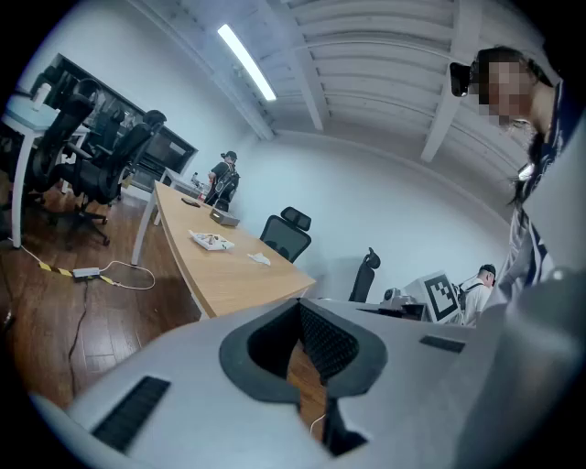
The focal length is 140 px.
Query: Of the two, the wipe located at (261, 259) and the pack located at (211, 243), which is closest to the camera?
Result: the pack
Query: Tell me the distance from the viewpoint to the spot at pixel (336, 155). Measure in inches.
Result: 79.8 in
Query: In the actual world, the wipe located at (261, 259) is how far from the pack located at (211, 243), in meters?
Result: 0.266 m
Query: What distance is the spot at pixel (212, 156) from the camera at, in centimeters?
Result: 260.6 cm
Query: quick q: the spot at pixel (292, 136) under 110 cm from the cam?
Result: no
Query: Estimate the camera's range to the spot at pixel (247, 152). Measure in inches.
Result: 112.8 in
